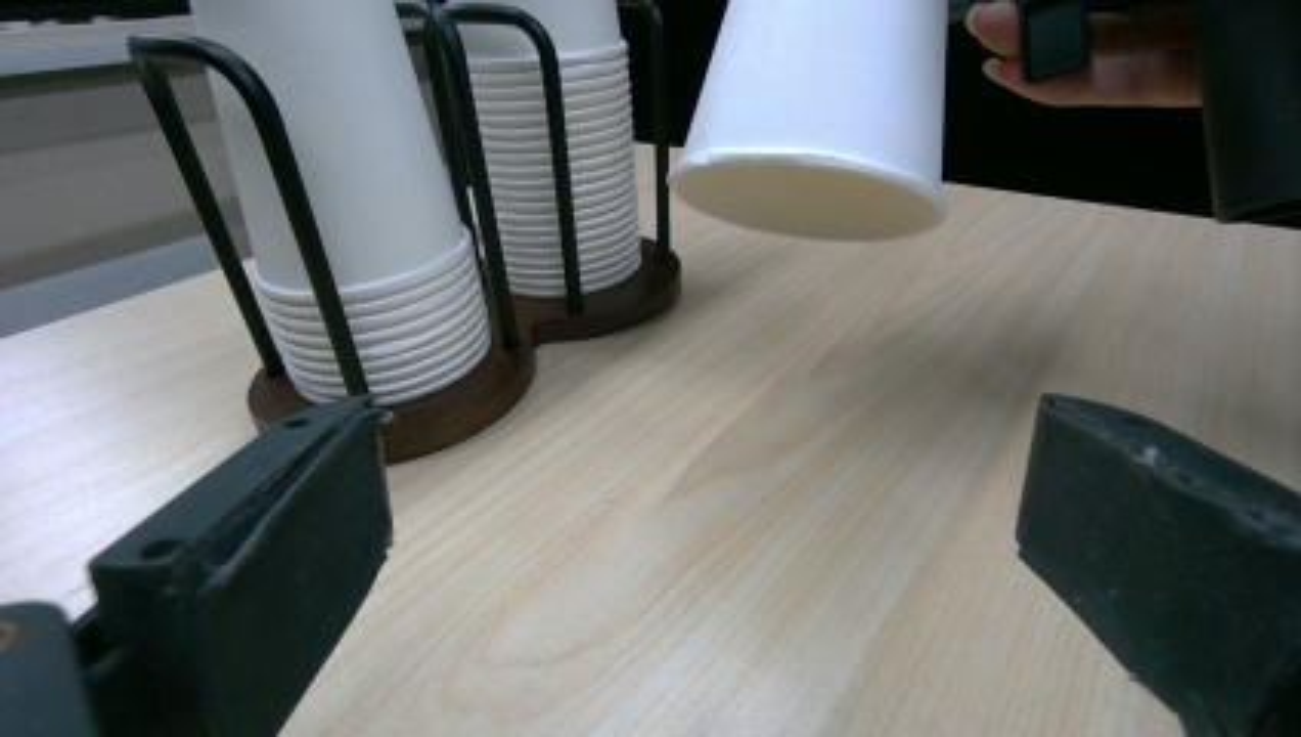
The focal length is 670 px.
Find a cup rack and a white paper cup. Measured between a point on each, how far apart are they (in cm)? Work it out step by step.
Cup rack: pixel (440, 419), depth ≈ 22.3 cm
White paper cup: pixel (814, 142), depth ≈ 15.6 cm
Difference across the image ≈ 13.0 cm
Depth difference = 22.3 - 15.6 = 6.7 cm
Straight-line distance = √(difference across the image² + depth difference²) = √(13.0² + 6.7²) = 14.6 cm
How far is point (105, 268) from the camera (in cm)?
124.8
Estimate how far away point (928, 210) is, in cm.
17.2
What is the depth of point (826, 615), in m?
0.16
